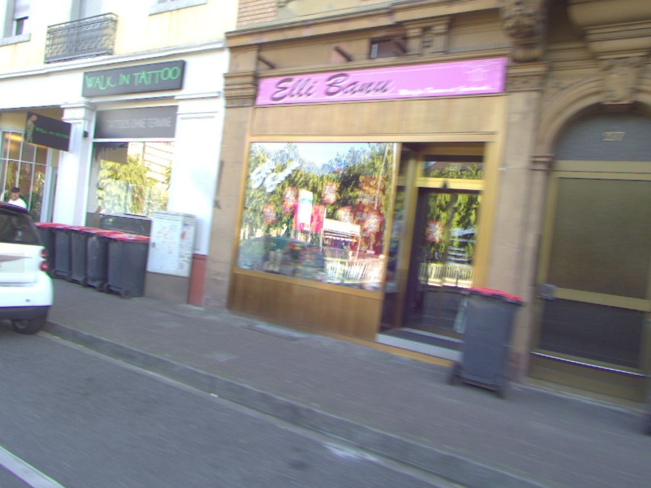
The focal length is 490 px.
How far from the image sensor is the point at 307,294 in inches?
284

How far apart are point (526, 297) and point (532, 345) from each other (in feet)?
2.15

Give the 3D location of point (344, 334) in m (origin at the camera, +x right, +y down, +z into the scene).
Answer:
(0.26, 1.23, 6.84)

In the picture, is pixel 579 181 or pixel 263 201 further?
pixel 263 201

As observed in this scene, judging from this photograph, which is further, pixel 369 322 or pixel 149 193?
pixel 149 193

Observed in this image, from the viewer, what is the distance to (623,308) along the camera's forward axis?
5.51 m

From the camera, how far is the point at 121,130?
10.3m

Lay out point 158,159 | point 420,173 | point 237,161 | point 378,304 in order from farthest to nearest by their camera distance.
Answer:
1. point 158,159
2. point 237,161
3. point 420,173
4. point 378,304

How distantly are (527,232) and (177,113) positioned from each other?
266 inches

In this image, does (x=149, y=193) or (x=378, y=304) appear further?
(x=149, y=193)

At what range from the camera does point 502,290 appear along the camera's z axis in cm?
583

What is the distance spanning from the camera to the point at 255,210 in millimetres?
8284

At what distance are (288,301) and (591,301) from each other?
3977 millimetres

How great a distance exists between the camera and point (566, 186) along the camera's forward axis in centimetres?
592

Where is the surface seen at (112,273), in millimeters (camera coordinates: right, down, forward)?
(-3684, 497, 8352)

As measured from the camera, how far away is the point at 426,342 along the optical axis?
6.49 m

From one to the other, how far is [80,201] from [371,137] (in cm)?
705

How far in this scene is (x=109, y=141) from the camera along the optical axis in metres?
10.3

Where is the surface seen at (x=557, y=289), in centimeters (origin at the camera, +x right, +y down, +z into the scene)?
(276, 52, 584)

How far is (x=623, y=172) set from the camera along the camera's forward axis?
18.5 ft

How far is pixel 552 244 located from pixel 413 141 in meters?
2.14

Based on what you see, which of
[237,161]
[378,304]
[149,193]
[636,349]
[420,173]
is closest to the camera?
[636,349]

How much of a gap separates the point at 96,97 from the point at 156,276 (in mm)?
4349
